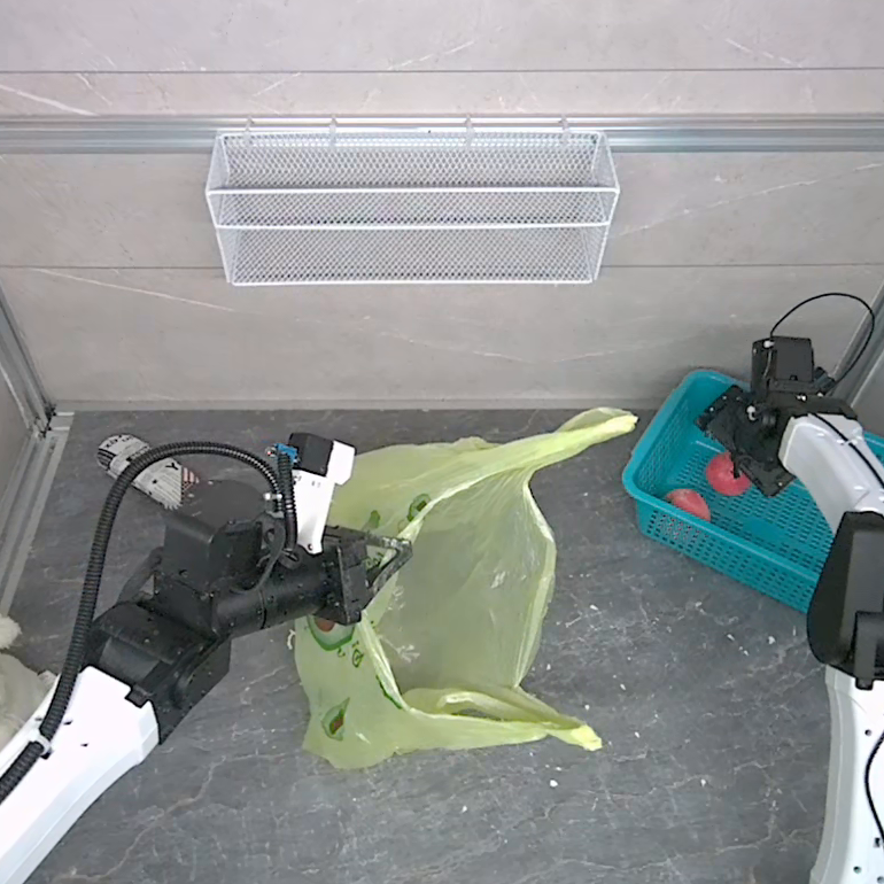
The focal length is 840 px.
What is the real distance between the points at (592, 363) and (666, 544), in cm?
30.0
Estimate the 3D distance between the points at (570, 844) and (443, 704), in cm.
24.9
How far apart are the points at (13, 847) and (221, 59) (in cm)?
77.5
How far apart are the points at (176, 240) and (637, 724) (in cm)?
79.8
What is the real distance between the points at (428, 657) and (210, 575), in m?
0.42
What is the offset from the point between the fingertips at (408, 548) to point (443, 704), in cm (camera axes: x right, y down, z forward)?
3.1, 13.7, 0.6
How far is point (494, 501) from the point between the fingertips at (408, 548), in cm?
16.0
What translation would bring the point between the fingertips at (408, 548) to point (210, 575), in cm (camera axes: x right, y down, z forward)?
-13.5, 0.5, -16.1
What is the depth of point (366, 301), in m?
1.13
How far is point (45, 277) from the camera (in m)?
1.10
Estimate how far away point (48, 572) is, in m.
1.07
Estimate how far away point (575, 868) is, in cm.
83.3
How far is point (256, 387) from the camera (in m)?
1.25
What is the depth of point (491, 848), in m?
0.84
